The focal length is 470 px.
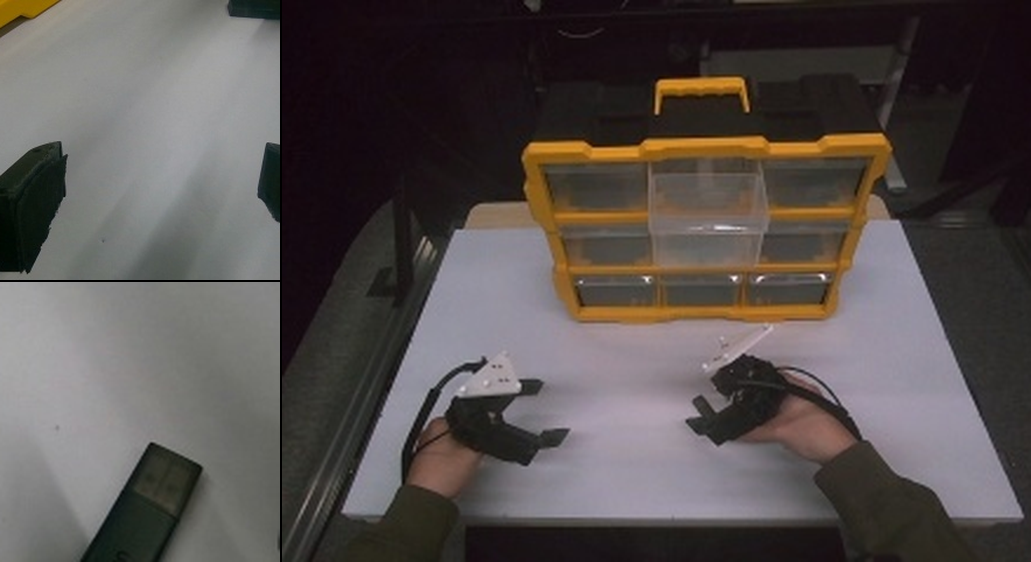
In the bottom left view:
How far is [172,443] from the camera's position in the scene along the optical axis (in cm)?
13.7

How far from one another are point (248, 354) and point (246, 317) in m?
0.01

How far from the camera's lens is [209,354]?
0.15 metres

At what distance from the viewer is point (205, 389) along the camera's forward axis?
0.473ft

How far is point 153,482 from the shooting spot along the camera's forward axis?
0.12 meters

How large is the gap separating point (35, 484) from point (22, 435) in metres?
0.02

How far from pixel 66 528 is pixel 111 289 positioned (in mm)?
80

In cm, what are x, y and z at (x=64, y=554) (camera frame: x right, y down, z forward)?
(-2.0, 3.5, 12.2)

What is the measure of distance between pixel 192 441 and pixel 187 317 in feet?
0.14

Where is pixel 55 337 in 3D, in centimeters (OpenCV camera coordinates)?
(-2.7, -2.7, 15.0)

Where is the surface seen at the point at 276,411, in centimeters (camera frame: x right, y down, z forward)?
(3.9, -0.3, 14.2)

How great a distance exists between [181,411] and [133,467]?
0.073ft

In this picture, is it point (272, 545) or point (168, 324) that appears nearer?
point (272, 545)

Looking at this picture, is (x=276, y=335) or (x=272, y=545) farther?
(x=276, y=335)

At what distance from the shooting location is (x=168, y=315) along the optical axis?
154mm

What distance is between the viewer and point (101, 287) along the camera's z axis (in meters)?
0.16

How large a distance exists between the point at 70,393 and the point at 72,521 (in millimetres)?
39

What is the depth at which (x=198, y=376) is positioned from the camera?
0.15m

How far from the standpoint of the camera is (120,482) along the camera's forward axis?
0.430 ft

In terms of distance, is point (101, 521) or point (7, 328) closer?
point (101, 521)

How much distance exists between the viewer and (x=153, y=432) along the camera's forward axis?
138mm
